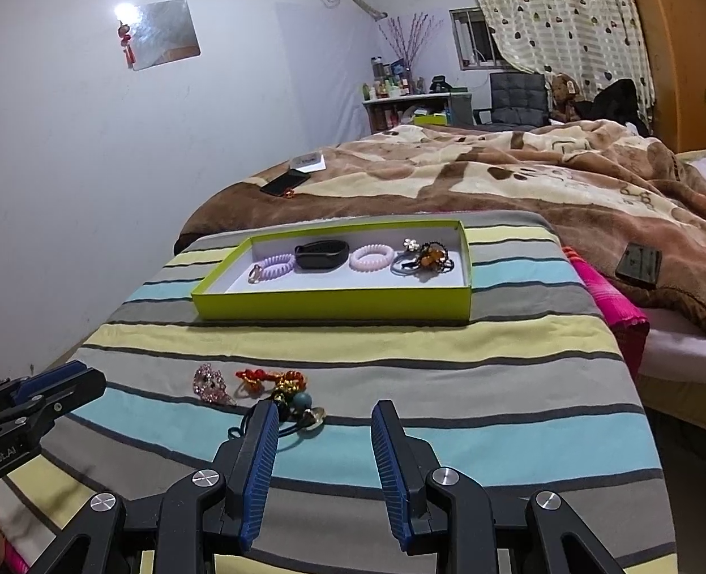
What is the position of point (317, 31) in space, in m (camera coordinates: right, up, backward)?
(-0.200, 1.831, -1.988)

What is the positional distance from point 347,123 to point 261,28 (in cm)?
98.1

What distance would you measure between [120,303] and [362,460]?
1.63 meters

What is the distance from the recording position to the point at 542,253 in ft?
1.17

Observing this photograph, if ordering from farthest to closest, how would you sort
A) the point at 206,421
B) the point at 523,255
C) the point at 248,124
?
the point at 248,124, the point at 523,255, the point at 206,421

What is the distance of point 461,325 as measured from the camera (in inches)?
10.86

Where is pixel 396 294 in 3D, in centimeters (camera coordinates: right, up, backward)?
(3.5, -0.6, -28.4)

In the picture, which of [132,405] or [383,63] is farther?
[383,63]

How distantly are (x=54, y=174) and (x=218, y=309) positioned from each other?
1408mm

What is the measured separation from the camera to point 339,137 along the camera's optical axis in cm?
238.3

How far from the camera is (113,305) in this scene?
4.458ft

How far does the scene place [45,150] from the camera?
955 mm

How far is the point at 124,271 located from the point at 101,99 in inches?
33.36

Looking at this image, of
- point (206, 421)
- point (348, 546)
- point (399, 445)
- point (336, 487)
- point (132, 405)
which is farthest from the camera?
point (132, 405)

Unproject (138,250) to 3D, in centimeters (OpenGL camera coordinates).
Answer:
(-100.2, 19.8, -142.3)

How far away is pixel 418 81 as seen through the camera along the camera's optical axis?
2.52m

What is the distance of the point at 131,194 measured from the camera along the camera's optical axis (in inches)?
52.75

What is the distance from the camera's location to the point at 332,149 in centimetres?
123.3

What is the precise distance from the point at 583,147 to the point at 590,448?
1.29 metres

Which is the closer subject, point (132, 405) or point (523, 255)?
point (132, 405)

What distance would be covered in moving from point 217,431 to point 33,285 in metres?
1.50

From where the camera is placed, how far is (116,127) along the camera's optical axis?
119.9 cm

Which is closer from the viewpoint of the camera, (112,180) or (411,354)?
(411,354)
